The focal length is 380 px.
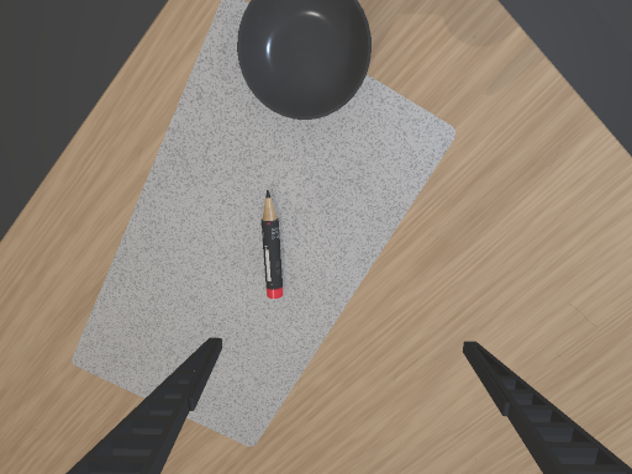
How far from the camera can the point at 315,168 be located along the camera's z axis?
0.399 meters

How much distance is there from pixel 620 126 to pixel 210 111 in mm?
1366

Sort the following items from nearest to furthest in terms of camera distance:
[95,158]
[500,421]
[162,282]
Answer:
[95,158] < [162,282] < [500,421]

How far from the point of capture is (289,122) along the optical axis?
38.6 centimetres

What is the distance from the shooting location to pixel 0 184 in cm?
134.9

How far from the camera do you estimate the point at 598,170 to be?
0.388m

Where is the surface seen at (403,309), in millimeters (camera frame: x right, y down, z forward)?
(101, 84, 443)

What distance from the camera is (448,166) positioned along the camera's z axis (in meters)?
0.393

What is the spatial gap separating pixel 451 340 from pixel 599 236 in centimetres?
19.3

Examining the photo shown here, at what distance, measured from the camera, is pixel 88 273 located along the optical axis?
44.6 centimetres

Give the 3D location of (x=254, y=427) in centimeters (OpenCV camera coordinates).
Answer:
(-8.0, 25.0, 50.1)

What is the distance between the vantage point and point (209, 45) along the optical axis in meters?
0.369

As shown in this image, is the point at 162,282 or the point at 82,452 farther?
the point at 82,452

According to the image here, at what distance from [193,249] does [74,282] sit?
15.2 cm

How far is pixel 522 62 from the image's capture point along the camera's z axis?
0.362 meters

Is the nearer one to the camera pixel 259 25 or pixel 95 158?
pixel 259 25

